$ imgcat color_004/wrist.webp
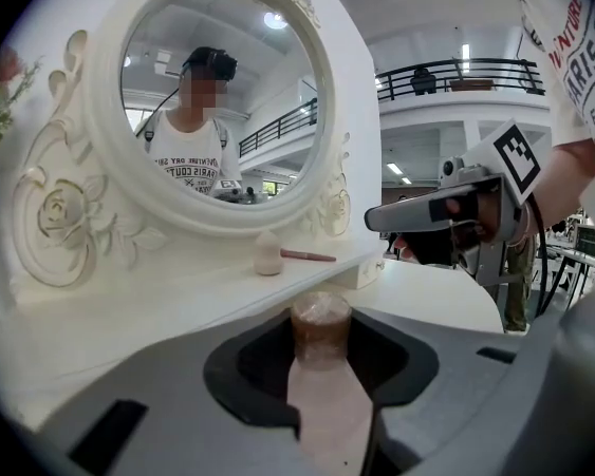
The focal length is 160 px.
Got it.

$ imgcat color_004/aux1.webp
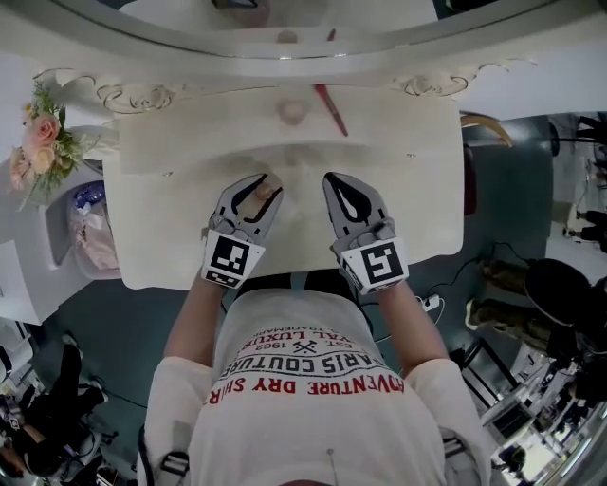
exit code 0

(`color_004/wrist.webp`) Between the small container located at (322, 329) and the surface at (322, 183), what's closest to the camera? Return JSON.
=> {"result": "small container located at (322, 329)"}
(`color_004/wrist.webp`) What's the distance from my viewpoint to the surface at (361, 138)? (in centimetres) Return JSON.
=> {"result_cm": 53.2}
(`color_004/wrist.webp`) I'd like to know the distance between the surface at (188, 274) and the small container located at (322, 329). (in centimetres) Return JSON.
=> {"result_cm": 21.4}
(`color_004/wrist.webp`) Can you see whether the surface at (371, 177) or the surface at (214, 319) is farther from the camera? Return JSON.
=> {"result": "surface at (371, 177)"}
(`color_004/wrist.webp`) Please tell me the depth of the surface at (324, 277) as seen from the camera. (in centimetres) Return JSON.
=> {"result_cm": 22.6}
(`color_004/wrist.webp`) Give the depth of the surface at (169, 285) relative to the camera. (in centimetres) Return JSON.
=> {"result_cm": 18.2}
